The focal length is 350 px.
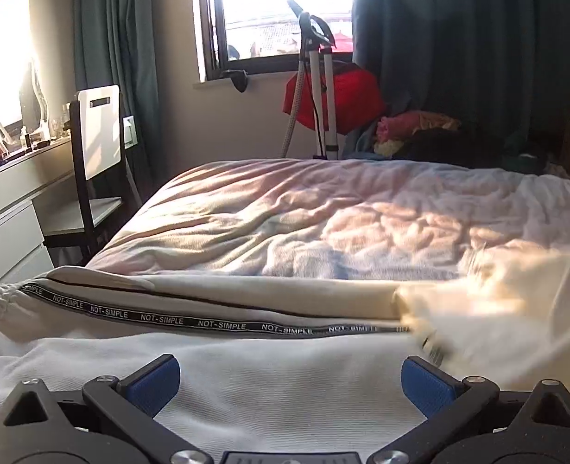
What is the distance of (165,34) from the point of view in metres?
1.63

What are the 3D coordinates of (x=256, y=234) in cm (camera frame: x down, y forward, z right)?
(0.3, 46.9, -3.8)

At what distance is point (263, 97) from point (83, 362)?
169.4 cm

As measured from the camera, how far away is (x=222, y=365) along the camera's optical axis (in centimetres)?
22.2

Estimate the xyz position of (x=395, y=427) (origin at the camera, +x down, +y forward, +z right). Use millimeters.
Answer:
(113, 173, 66)

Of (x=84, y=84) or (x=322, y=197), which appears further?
(x=84, y=84)

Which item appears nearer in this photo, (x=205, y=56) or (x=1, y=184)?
(x=1, y=184)

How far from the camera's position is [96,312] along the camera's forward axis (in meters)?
0.28

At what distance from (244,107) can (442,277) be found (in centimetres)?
160.6

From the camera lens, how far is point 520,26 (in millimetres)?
1243

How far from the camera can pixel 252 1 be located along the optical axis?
1601mm

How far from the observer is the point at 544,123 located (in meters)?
1.43

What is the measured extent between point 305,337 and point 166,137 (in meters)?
1.85

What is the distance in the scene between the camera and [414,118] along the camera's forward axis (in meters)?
1.40

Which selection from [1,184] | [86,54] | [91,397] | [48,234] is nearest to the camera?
[91,397]

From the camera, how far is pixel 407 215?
50.8cm

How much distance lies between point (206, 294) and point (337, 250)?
0.19 meters

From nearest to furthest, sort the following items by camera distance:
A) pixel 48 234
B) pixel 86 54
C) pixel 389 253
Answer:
pixel 389 253
pixel 48 234
pixel 86 54

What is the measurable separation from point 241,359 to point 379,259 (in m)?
0.22

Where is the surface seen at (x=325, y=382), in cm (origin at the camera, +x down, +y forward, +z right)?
(9.7, 20.9, 2.6)

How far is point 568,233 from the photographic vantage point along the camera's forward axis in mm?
440

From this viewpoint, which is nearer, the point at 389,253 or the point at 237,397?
the point at 237,397

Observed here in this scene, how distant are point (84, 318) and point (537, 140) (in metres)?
2.04
